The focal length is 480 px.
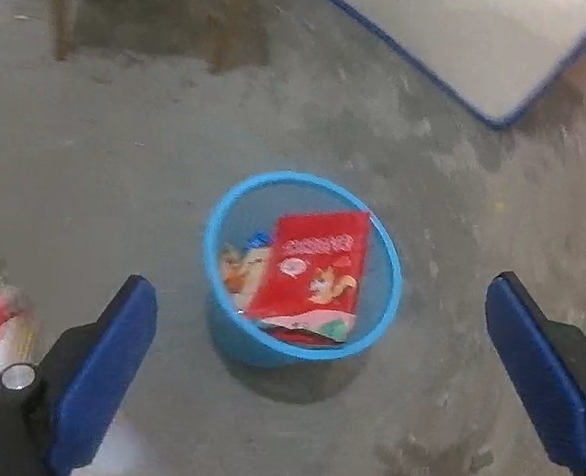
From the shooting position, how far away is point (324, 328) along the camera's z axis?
21.44 inches

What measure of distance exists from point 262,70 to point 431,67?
0.523 m

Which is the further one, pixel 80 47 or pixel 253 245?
pixel 80 47

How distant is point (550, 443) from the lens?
7.5 centimetres

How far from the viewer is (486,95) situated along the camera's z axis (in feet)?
3.947

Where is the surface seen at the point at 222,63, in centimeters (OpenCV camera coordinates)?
(-15.6, -37.2, 96.9)

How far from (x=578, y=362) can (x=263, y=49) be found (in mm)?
1108

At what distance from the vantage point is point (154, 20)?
3.271 feet

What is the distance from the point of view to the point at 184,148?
33.79 inches

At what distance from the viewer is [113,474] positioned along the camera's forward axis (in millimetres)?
560

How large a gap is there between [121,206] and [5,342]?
606 millimetres

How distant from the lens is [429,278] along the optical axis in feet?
2.975

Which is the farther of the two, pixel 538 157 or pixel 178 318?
pixel 538 157

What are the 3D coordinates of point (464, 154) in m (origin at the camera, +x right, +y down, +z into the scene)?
(0.437, -0.205, 1.141)

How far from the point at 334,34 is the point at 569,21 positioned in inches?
25.17

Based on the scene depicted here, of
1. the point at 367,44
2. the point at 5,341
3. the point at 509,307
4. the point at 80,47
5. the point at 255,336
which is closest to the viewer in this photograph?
the point at 509,307

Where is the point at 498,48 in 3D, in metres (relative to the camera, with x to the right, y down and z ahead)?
(0.548, -0.492, 1.103)

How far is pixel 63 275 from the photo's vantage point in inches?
26.32

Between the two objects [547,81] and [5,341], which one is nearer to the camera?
[5,341]

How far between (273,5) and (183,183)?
2.159 ft

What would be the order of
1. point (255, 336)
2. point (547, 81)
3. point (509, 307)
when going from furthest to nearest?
point (547, 81) → point (255, 336) → point (509, 307)

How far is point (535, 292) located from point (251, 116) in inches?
29.57

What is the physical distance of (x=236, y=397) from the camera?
2.221 feet
